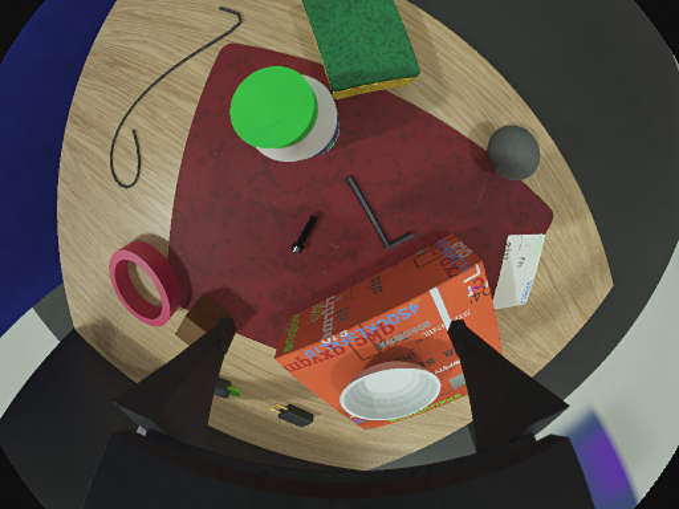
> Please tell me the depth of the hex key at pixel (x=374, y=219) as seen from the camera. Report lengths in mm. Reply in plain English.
The estimated depth of the hex key at pixel (x=374, y=219) from the camera is 181 mm.
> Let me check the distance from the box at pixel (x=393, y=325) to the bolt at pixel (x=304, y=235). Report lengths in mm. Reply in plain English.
The 3D distance between the box at pixel (x=393, y=325) and the bolt at pixel (x=304, y=235) comes to 94 mm.
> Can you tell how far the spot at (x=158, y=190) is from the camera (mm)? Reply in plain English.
From the lens, the spot at (x=158, y=190) is about 177 mm away.
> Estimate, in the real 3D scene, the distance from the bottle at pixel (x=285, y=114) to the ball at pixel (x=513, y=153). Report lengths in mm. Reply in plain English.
The Euclidean distance from the bottle at pixel (x=285, y=114) to the ball at pixel (x=513, y=153) measures 146 mm.
